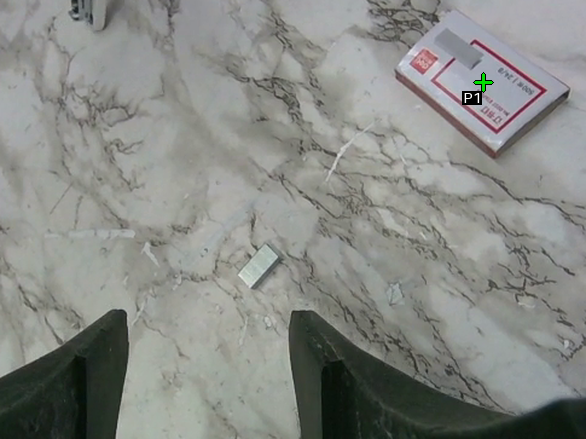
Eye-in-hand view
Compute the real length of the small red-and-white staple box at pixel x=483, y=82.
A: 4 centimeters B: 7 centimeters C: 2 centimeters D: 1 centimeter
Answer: B
